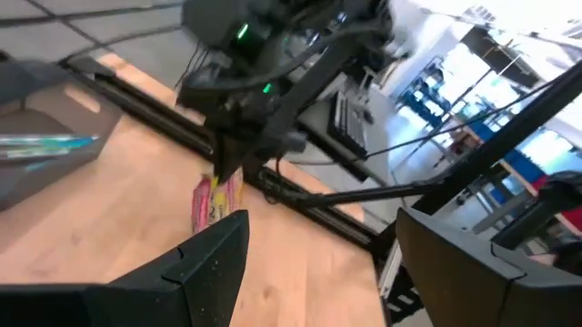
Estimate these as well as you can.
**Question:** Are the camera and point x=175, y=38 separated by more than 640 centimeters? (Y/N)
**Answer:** N

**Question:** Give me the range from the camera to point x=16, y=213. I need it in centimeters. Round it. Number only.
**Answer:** 33

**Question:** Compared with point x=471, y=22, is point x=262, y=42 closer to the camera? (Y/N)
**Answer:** Y

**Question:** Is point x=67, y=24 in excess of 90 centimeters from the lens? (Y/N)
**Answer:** Y

